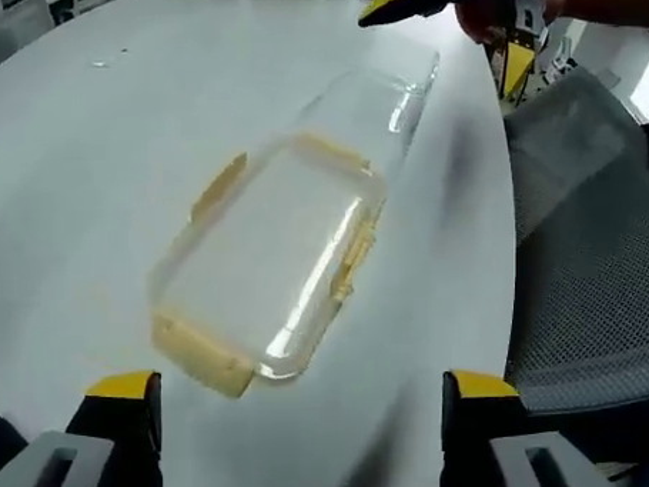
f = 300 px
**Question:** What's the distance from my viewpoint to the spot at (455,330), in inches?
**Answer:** It's roughly 7.4 in from the lens.

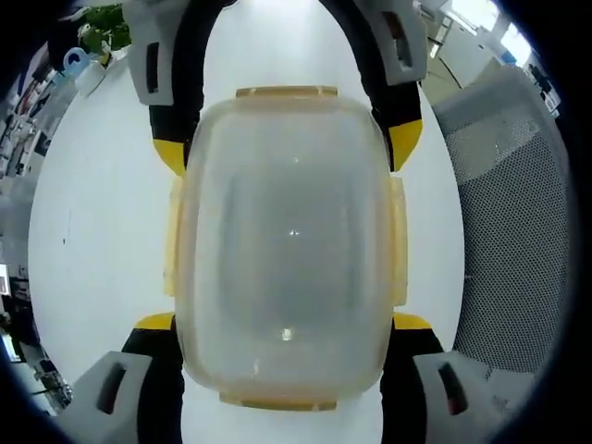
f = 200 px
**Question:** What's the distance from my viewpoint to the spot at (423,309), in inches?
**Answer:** It's roughly 5.6 in from the lens.

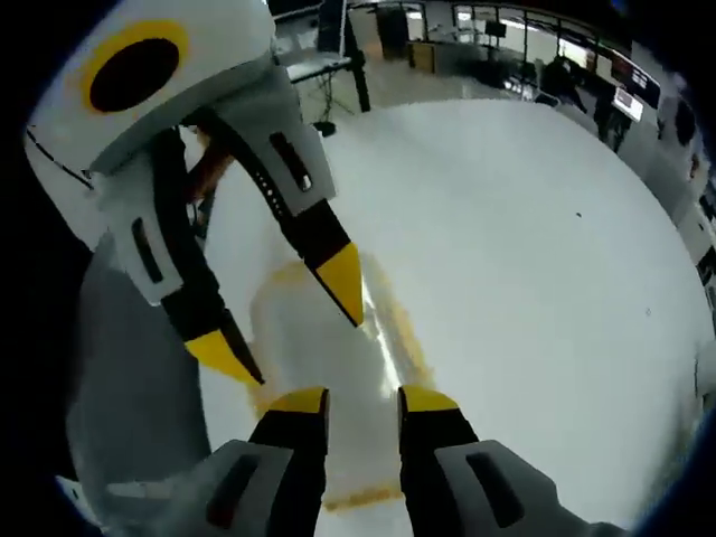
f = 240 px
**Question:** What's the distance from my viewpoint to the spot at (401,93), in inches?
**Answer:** It's roughly 94.5 in from the lens.

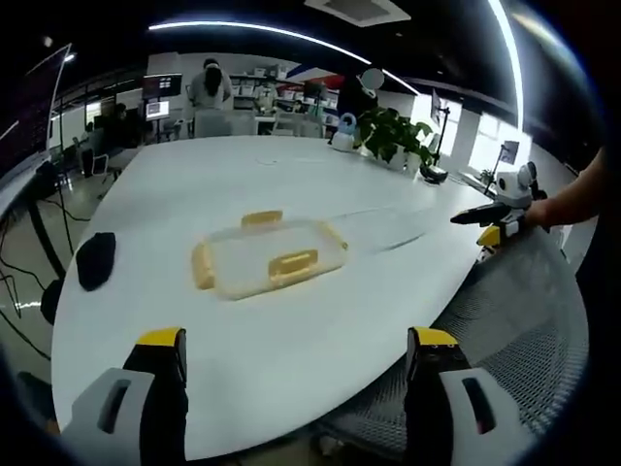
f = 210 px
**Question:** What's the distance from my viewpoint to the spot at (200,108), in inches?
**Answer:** It's roughly 75.9 in from the lens.

